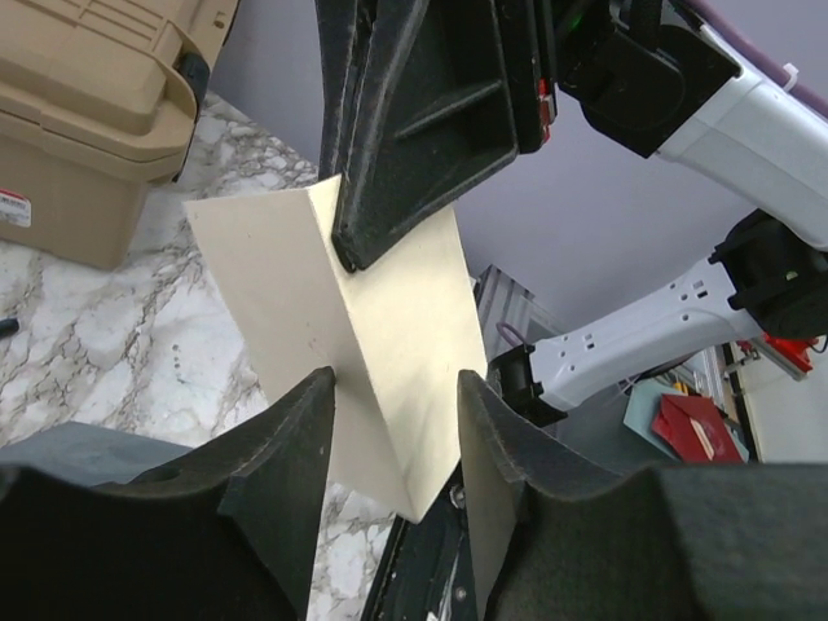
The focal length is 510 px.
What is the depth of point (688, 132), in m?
0.267
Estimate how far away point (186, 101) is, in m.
0.401
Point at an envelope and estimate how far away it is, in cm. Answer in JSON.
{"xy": [395, 326], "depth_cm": 15.0}
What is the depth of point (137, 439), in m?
0.423
